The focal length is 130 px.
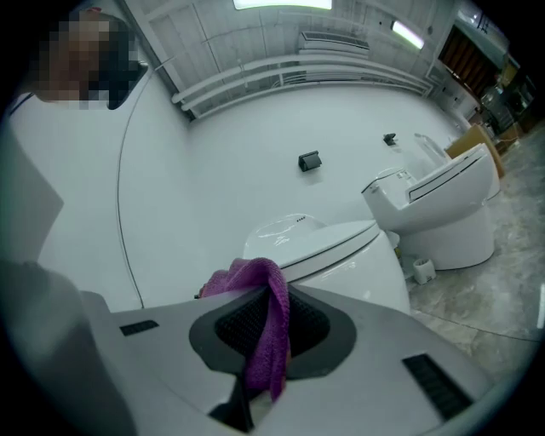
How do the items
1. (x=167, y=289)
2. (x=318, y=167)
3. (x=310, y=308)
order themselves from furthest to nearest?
(x=318, y=167) > (x=167, y=289) > (x=310, y=308)

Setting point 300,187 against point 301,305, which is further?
point 300,187

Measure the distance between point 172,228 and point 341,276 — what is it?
1035 millimetres

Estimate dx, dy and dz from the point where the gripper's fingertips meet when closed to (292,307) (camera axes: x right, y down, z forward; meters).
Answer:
(0.020, 0.017, -0.018)

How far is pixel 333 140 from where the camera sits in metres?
1.16

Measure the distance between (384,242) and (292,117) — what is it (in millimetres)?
1703

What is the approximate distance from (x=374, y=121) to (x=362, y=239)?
6.805ft

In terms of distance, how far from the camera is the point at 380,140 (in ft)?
3.65

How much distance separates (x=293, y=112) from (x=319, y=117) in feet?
1.09

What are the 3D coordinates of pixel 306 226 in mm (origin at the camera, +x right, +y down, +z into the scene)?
(152, 37, 623)

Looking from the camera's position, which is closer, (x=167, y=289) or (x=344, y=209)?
(x=167, y=289)

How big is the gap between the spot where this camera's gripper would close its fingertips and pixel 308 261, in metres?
0.04

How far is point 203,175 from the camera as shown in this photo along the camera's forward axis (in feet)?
3.96

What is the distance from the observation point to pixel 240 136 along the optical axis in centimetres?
129.0

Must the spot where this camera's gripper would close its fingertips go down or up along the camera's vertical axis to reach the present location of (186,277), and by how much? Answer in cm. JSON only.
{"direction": "down", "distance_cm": 34.2}

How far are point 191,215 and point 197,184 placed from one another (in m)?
0.35

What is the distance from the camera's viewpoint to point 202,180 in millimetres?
1191

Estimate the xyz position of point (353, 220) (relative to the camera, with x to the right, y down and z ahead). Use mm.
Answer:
(626, 11, 936)

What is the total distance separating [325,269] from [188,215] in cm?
123.0

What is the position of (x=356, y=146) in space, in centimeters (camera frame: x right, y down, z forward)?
(84.5, -75.0, 111.1)

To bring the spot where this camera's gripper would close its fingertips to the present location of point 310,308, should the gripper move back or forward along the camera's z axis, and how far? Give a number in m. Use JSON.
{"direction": "back", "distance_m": 0.036}

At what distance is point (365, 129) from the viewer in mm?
1167

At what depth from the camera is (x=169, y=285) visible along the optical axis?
1.834ft

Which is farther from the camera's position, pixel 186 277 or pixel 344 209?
pixel 344 209

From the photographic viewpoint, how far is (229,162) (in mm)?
1206

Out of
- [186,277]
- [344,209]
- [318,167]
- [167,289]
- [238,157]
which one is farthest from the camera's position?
[238,157]

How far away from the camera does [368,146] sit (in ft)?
3.62
